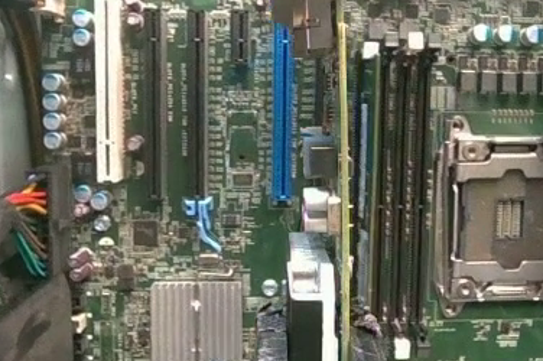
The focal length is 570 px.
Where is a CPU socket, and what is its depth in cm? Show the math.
Pixel: (509, 189)
Edges: (508, 136), (508, 301)
Size in pixels = 301 − 136 = 165 px
True size ≈ 8.4 cm
Distance from the camera = focal length × true size / size in pixels = 570 × 8.4 / 165 = 29.0 cm
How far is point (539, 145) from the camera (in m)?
0.285
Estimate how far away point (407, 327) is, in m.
0.287
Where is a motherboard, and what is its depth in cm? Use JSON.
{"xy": [511, 236], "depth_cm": 28.9}
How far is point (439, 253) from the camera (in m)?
0.287
